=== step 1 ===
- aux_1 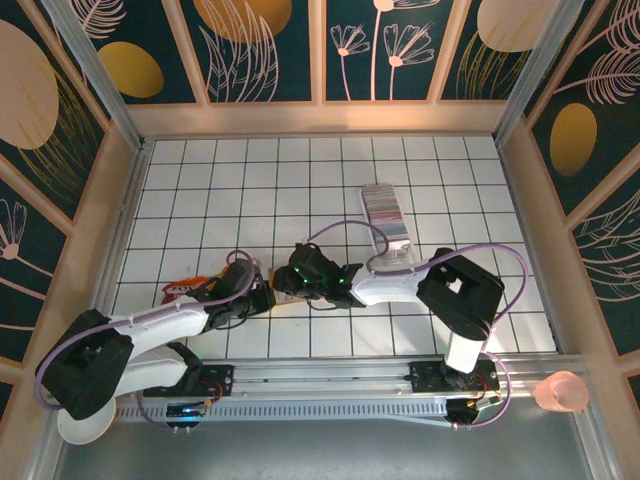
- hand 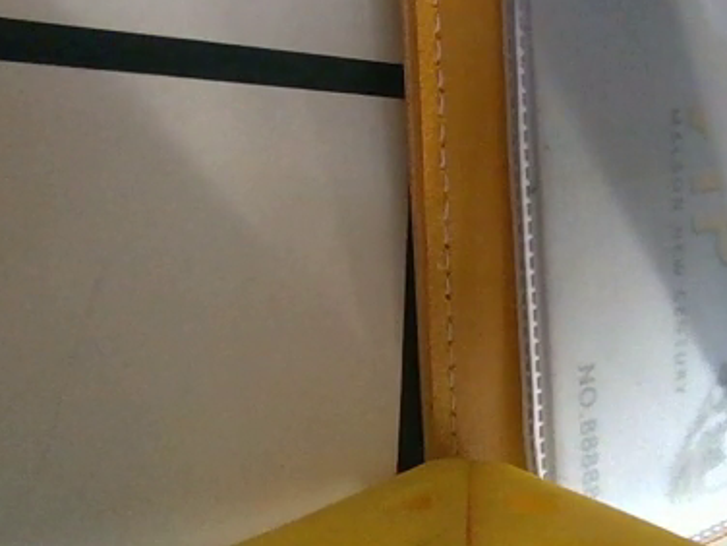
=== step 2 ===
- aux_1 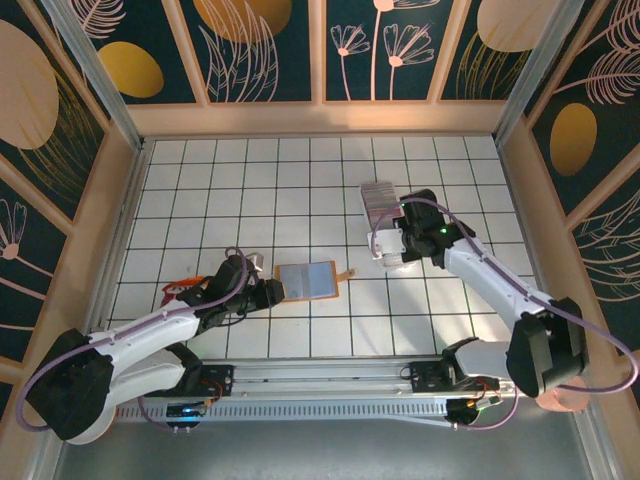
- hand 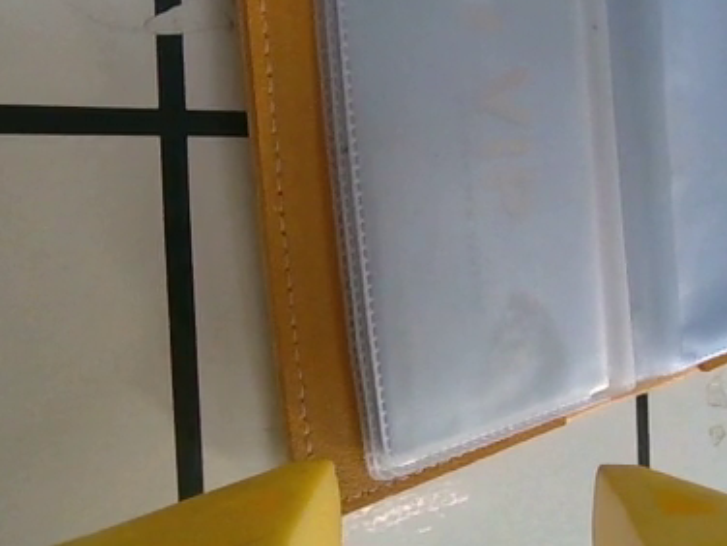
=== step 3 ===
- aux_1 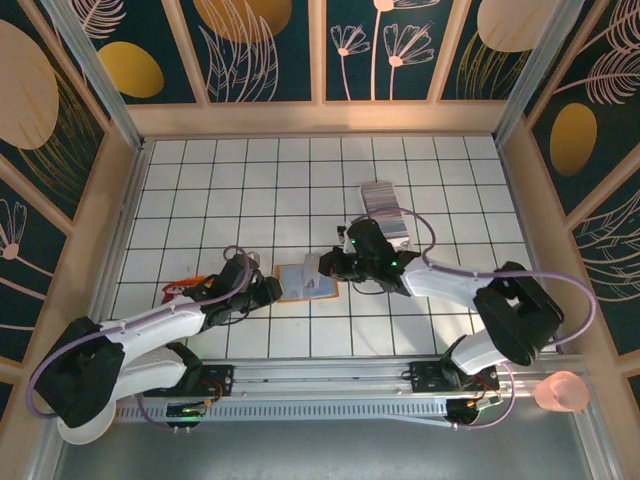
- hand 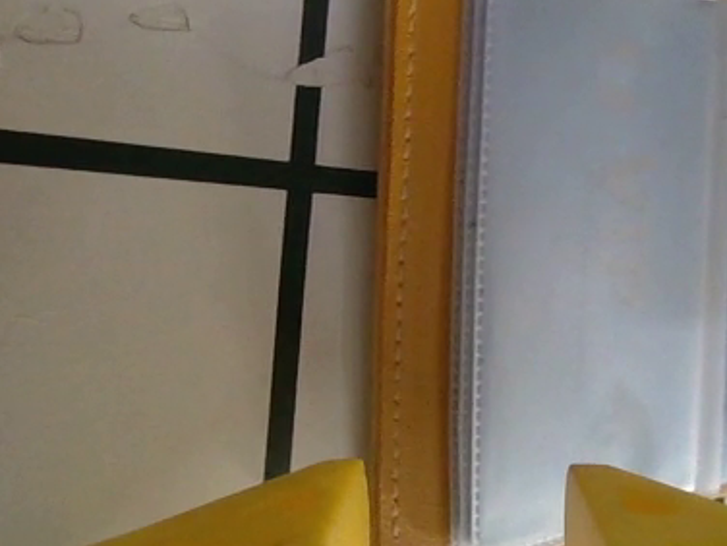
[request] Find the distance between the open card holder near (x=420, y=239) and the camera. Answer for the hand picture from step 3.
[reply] 11.3 cm
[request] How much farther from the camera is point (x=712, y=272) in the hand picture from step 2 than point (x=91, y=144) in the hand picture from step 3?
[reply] 6.6 cm
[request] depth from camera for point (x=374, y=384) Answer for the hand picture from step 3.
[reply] 11.6 cm
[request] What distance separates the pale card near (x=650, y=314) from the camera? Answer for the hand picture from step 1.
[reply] 9.7 cm
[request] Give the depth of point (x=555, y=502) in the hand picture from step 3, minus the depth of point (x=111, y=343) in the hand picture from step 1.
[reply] 4.6 cm
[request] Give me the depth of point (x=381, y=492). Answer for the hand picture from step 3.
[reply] 11.6 cm
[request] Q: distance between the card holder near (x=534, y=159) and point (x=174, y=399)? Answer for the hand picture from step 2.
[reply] 7.4 cm
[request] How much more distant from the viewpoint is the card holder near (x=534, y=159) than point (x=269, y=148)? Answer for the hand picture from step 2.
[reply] 2.1 cm
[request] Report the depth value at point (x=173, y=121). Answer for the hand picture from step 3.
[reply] 10.1 cm
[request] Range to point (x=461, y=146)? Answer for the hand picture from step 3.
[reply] 11.4 cm
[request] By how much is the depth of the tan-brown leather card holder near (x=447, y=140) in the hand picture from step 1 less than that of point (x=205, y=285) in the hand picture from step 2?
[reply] 3.5 cm
